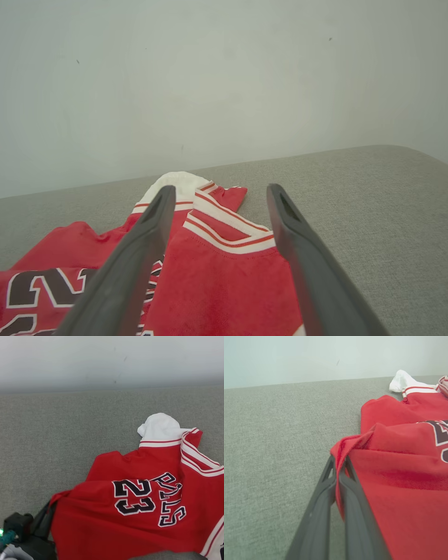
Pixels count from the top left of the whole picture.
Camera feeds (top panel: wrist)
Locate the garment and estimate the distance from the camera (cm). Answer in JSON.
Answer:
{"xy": [219, 261], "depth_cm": 20.6}

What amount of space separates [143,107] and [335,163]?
0.45 m

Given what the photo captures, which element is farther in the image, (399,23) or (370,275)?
(399,23)

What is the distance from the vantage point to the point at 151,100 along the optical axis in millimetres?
561

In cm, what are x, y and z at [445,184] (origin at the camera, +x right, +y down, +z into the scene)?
(30.1, 2.2, 29.2)

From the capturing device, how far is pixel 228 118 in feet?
1.87

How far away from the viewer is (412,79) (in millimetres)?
516

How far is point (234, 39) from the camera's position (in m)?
0.51

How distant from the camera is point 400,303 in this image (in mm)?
163

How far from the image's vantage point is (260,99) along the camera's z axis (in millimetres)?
549

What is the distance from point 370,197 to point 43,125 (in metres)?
0.74

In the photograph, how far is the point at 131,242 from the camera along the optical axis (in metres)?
0.08

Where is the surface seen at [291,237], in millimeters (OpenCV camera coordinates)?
(24, 24, 78)

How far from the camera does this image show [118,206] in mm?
357

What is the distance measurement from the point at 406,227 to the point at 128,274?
279 mm

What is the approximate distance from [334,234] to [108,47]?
580mm

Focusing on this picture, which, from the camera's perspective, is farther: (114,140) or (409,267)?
(114,140)

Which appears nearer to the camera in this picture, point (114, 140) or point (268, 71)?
point (268, 71)
